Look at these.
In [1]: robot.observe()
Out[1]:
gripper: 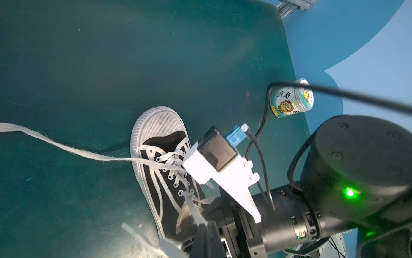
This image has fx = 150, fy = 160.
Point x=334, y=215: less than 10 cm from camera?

no

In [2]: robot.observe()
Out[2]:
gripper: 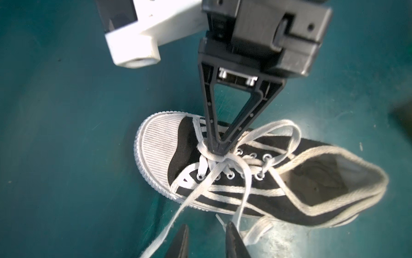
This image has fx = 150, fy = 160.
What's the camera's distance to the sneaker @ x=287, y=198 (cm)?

12.6 cm

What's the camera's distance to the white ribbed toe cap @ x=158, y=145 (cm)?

15.8 cm

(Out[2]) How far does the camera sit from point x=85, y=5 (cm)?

25.0 cm

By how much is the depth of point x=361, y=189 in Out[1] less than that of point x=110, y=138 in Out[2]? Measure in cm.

9.7 cm

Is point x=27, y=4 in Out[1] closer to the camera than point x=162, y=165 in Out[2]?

no

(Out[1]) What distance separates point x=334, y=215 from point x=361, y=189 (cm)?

4.7 cm

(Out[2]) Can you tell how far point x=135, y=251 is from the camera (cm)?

16.1 cm

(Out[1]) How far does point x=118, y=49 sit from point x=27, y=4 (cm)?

10.4 cm

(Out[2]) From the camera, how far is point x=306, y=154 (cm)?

13.9 cm

